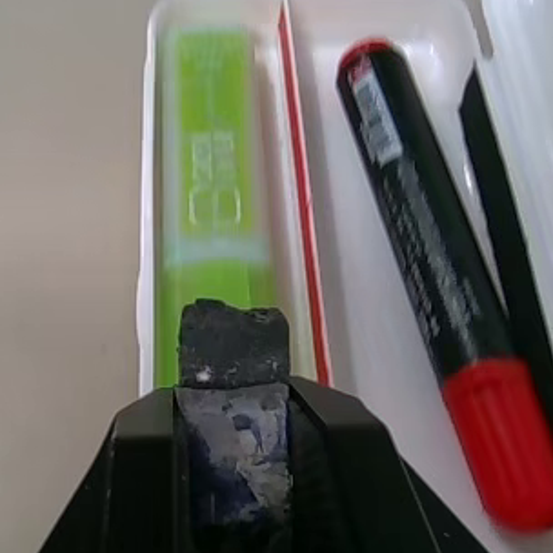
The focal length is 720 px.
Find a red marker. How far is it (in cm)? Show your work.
Pixel: (486, 384)
Endpoints: (411, 300), (485, 275)
Apparent size = √((485 − 411)² + (300 − 275)²) = 78 px
True size ≈ 1.6 cm
Distance from the camera = focal length × true size ÷ apparent size = 720 × 1.6 ÷ 78 = 14.8 cm
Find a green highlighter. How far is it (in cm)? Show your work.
Pixel: (215, 230)
Endpoints: (160, 207), (264, 207)
Apparent size = 264 − 160 = 104 px
True size ≈ 2.6 cm
Distance from the camera = focal length × true size ÷ apparent size = 720 × 2.6 ÷ 104 = 18.0 cm
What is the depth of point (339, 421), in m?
0.08
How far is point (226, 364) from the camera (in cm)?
9.4
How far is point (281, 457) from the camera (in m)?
0.09
